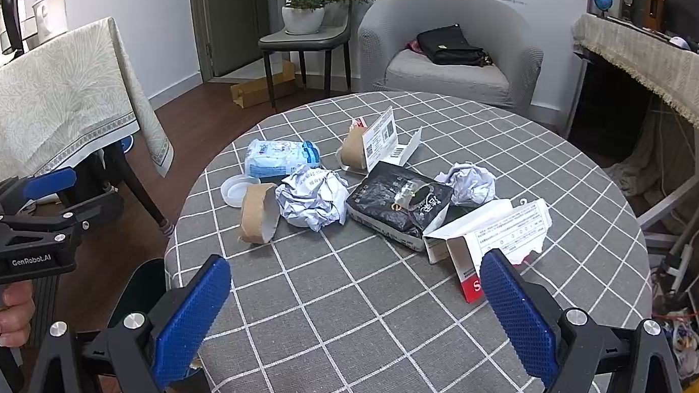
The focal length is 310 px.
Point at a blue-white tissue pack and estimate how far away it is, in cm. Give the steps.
Position in the image: (279, 155)
Edges: (244, 159), (320, 161)
Size in the image = √((320 − 244)² + (161 − 159)²) = 76 px
True size ≈ 7.3 cm
Depth = focal length × true size / size in the image = 310 × 7.3 / 76 = 29.8 cm
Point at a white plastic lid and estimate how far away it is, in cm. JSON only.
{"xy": [235, 187], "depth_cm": 28.9}
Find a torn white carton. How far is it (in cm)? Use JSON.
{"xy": [492, 230], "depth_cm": 17.5}
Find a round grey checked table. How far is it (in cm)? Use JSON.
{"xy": [406, 329], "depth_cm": 17.4}
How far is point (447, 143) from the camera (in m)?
0.364
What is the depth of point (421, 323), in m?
0.177
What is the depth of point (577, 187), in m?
0.283
